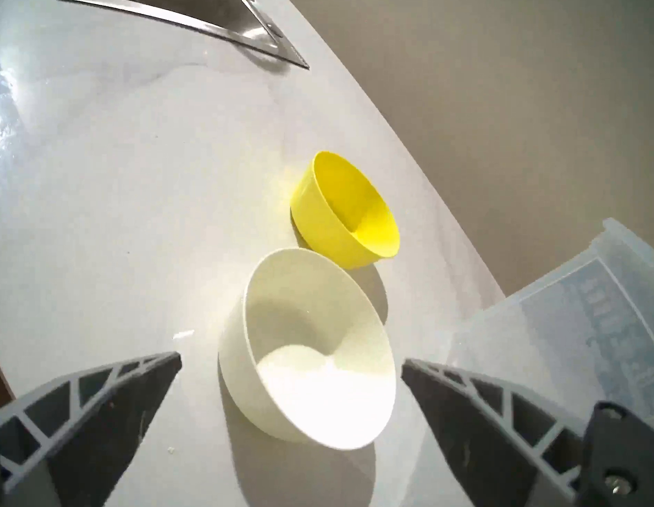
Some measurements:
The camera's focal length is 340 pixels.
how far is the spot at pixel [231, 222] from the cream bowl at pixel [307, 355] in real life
11.4 centimetres
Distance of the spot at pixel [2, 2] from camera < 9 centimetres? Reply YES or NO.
NO
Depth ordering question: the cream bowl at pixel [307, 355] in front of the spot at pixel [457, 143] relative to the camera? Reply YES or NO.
YES
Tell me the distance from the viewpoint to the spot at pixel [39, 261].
13.6 centimetres
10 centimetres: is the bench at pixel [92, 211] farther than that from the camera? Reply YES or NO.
YES
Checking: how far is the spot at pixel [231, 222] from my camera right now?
24.9 centimetres
